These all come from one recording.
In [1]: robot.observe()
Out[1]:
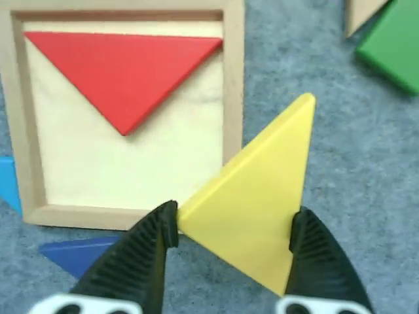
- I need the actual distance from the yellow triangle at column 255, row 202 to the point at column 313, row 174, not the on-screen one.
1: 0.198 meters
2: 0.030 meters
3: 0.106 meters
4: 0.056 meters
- 4
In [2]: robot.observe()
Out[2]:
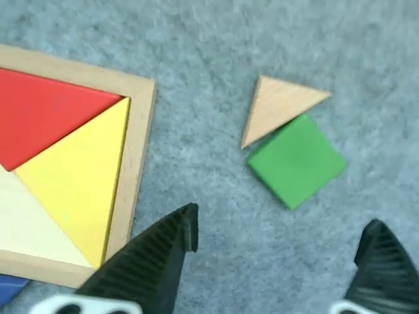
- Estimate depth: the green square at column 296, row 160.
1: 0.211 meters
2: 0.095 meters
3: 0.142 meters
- 3
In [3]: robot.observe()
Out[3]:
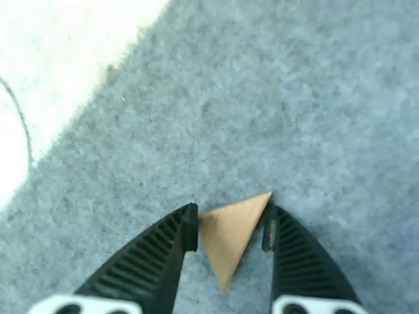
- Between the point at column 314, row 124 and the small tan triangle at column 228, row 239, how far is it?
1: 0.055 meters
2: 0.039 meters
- 1
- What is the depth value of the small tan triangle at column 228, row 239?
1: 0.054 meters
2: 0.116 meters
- 2
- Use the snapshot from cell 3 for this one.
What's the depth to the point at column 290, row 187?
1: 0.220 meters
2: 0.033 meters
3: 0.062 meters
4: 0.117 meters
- 4
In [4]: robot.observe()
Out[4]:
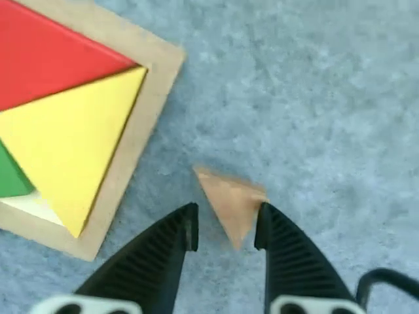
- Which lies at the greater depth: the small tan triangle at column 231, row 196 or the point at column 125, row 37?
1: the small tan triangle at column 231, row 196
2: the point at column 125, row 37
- 1
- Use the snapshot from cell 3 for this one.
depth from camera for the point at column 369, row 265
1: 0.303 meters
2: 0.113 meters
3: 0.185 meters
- 2
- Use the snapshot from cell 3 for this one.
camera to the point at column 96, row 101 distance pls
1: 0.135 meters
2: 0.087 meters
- 1
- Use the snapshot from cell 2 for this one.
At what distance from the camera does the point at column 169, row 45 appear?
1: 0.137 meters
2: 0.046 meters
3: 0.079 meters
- 1
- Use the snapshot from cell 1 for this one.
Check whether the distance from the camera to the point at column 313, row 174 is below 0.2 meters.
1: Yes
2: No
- 1
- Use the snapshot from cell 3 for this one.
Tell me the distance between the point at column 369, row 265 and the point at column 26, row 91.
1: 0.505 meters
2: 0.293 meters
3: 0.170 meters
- 3
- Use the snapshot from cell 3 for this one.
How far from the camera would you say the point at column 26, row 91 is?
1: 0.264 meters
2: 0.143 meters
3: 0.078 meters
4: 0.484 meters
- 2
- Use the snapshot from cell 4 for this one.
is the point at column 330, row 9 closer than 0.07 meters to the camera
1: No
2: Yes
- 1
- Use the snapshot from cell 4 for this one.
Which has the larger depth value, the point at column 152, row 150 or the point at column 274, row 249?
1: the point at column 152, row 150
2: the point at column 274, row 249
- 1
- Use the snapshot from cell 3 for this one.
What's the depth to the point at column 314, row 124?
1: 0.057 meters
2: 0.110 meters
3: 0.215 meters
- 2
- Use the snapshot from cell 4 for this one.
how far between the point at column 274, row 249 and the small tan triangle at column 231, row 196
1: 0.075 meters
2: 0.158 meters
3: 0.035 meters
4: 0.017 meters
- 3
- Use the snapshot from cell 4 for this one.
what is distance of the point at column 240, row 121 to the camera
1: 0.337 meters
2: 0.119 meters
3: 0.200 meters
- 2
